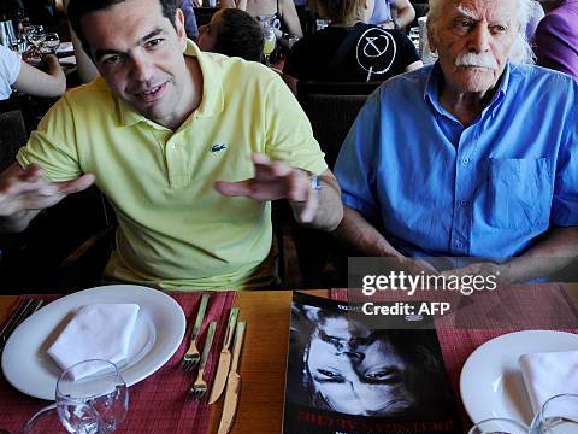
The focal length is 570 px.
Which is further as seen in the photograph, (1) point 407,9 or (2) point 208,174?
(1) point 407,9

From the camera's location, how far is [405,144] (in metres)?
1.68

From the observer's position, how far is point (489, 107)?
1.58 metres

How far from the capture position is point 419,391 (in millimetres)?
964

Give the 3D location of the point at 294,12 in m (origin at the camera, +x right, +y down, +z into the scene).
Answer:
(0.04, -1.55, 4.33)

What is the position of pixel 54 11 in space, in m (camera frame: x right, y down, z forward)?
(-2.24, -1.96, 5.41)

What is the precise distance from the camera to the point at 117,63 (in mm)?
1395

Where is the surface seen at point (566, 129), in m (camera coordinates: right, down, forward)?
(0.76, -0.24, 1.57)

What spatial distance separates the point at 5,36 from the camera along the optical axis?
3.68 m

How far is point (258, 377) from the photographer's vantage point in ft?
3.36

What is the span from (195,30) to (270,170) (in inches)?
128

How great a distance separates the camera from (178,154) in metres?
1.49

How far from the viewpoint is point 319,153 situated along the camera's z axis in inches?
62.7

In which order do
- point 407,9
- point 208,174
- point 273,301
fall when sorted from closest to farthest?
point 273,301 → point 208,174 → point 407,9

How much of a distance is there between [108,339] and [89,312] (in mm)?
94

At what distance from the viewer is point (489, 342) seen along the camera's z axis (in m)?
1.04

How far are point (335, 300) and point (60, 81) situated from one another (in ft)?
7.41

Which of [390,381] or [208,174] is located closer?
[390,381]

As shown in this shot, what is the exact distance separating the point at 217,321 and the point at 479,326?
52cm

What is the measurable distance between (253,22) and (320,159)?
4.54ft

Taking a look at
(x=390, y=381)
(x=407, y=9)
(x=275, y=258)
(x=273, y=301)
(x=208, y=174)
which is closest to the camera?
(x=390, y=381)

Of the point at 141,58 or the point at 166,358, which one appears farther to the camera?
the point at 141,58

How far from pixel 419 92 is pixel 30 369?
1.24 metres
